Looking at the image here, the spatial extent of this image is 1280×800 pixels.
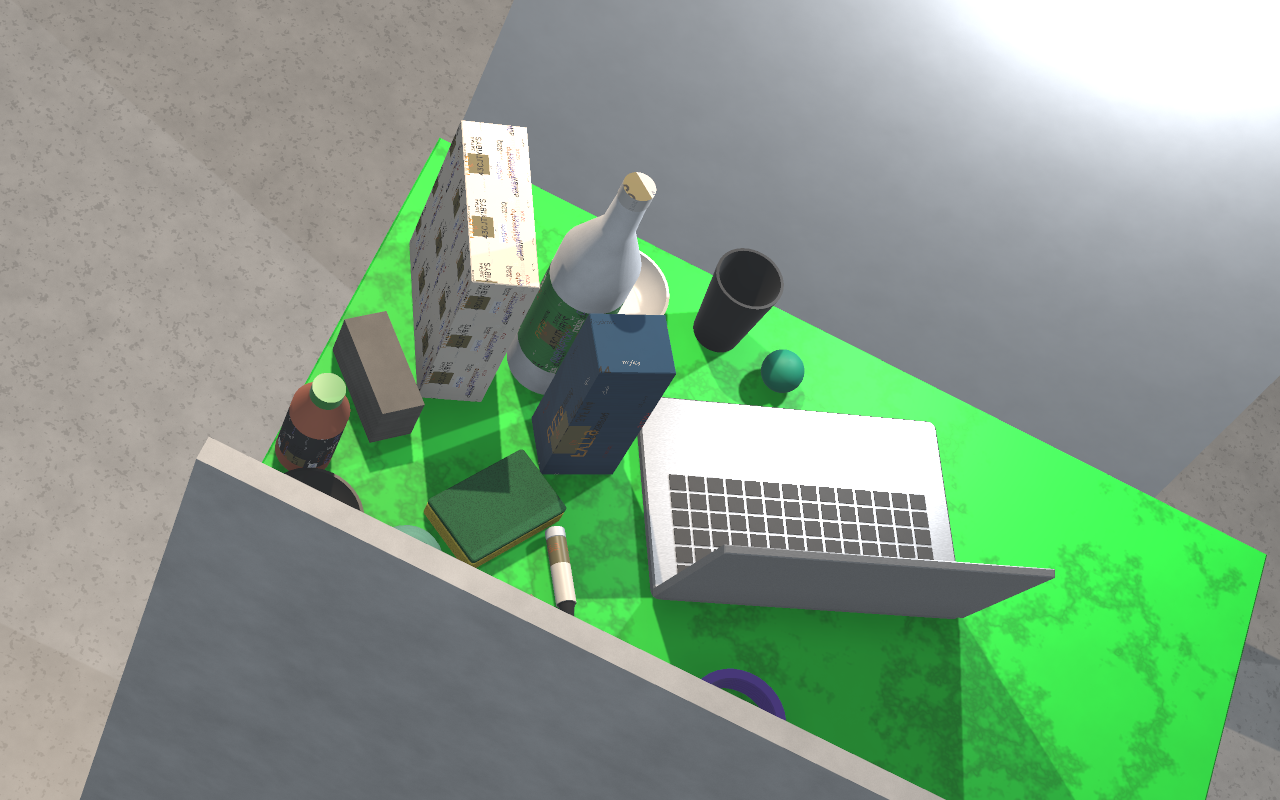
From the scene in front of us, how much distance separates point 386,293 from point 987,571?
0.630 metres

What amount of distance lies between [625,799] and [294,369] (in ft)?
4.928

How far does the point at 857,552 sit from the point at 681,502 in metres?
0.178

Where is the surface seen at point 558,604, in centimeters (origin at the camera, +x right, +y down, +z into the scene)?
(-7.4, 18.5, 231.9)

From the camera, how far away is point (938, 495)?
2.506 meters

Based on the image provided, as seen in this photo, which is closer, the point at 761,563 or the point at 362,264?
the point at 761,563

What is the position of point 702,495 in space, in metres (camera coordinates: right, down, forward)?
(0.059, 0.090, 2.421)

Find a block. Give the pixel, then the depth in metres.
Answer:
(378, 376), 2.327 metres

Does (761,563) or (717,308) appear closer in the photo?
(761,563)

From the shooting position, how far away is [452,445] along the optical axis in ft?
7.806

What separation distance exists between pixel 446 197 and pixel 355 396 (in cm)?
20.2

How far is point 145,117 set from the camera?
135.96 inches

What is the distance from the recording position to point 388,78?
3.611 meters

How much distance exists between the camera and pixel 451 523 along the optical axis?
231.0 centimetres

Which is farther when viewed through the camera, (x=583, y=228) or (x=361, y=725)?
(x=583, y=228)

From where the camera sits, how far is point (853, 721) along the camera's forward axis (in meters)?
2.365

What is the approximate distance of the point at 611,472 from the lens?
2412mm

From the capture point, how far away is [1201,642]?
2530mm
